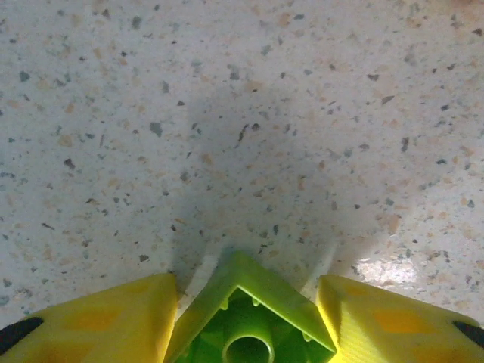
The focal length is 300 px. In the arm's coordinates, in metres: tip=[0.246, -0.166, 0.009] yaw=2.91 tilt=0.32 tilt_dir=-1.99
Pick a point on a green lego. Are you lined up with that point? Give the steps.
Green lego: at (247, 317)
Going straight down, the gripper lands at: (245, 289)
Error right in the picture ≈ 0.000 m
Error up in the picture ≈ 0.002 m
Picture right, in the arm's axes = (cos(yaw), sin(yaw)) = (cos(2.91), sin(2.91)) = (-0.973, 0.230)
Picture up, in the arm's axes = (-sin(yaw), cos(yaw)) = (-0.230, -0.973)
Move = error right * picture right + error up * picture up = 0.000 * (-0.973, 0.230) + 0.002 * (-0.230, -0.973) = (0.000, -0.002) m
New position = tip + move = (0.246, -0.166) + (0.000, -0.002) = (0.246, -0.168) m
Length of the move = sqrt(0.000^2 + (-0.002)^2) = 0.002 m
Lined up (within 0.02 m)? 0.002 < 0.02, so yes
